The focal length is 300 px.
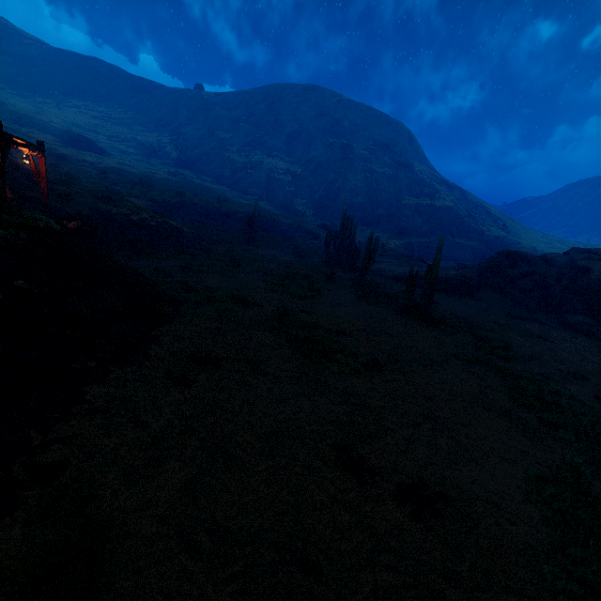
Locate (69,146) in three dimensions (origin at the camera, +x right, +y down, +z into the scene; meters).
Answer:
(-36.23, -24.03, 47.03)

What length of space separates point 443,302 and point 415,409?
520 inches

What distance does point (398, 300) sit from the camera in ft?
56.6

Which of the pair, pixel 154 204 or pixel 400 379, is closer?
pixel 400 379

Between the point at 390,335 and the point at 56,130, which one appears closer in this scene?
the point at 390,335

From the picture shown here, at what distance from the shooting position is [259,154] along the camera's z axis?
7269 centimetres

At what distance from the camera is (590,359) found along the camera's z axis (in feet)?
39.7

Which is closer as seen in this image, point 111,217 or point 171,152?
point 111,217

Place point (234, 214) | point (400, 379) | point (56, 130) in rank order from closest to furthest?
1. point (400, 379)
2. point (234, 214)
3. point (56, 130)

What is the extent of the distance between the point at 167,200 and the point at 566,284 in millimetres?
34712

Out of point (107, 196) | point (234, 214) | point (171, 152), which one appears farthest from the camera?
point (171, 152)

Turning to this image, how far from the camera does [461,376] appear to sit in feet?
29.2

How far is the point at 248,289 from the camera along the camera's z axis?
47.6 ft

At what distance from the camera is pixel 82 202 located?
18.4 m

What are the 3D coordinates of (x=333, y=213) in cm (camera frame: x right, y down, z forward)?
(620, -1615, 5588)

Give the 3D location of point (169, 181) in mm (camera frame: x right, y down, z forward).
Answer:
(-19658, -17826, 45094)

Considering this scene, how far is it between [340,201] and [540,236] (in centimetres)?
5830

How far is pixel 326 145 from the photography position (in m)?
74.6

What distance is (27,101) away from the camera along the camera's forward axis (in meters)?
70.9

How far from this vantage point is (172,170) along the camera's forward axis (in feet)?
184

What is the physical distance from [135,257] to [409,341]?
15472 millimetres

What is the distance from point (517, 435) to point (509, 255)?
23.0 m

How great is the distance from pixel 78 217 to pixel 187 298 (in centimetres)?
1031
